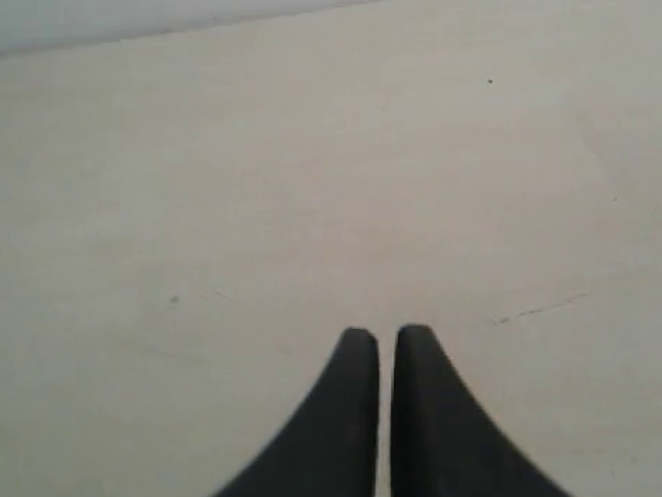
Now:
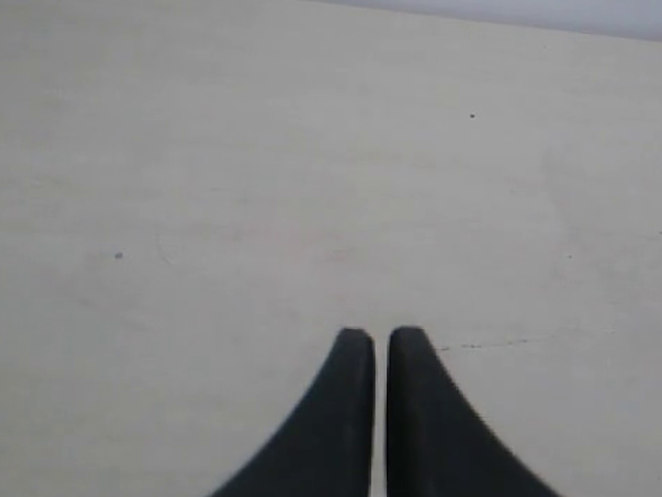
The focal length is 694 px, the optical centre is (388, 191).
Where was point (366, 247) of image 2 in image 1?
[405, 237]
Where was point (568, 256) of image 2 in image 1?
[610, 199]
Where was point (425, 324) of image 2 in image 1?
[477, 298]
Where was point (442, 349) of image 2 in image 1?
[498, 320]
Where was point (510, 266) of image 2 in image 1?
[552, 222]
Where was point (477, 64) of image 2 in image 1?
[485, 29]
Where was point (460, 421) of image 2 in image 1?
on the gripper
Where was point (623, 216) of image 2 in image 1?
[661, 145]
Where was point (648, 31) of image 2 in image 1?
out of view
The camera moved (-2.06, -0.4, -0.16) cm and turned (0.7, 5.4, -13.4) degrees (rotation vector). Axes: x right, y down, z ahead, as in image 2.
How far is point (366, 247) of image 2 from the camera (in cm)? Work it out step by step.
In image 1: (405, 237)
Lens distortion: small
With the camera's turn undone = (405, 237) rotated by (-0.7, -5.4, 13.4) degrees = (328, 241)
Disparity in x = 328 - 366 = -38 px
Pixels from centre = 328 - 388 = -60 px
Depth = (focal length * move right - pixels from centre * move ahead) / disparity = (694 * (-2.06) - (-60) * (-0.16)) / (-38) = (-1429.64 - 9.6) / (-38) = -1439.24 / (-38) = 37.9 cm
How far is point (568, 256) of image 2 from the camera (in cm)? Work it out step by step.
In image 1: (610, 199)
Lens distortion: small
With the camera's turn undone = (610, 199) rotated by (-0.7, -5.4, 13.4) degrees = (532, 250)
Disparity in x = 532 - 568 = -36 px
Pixels from centre = 532 - 388 = 144 px
Depth = (focal length * move right - pixels from centre * move ahead) / disparity = (694 * (-2.06) - 144 * (-0.16)) / (-36) = (-1429.64 - (-23.04)) / (-36) = -1406.6 / (-36) = 39.1 cm
